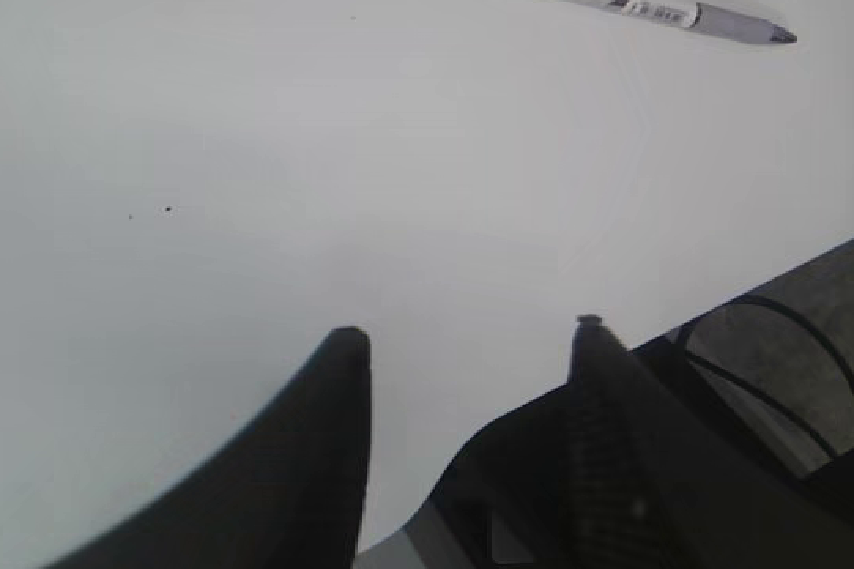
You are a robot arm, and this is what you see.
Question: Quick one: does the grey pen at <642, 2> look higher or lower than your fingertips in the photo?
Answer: In the photo, the grey pen at <642, 2> appears higher than the fingertips.

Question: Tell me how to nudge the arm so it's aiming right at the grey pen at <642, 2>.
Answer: The offset is 7.4 cm right and 2.5 cm up.

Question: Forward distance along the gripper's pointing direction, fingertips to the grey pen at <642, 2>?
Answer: Approximately 23.3 cm.

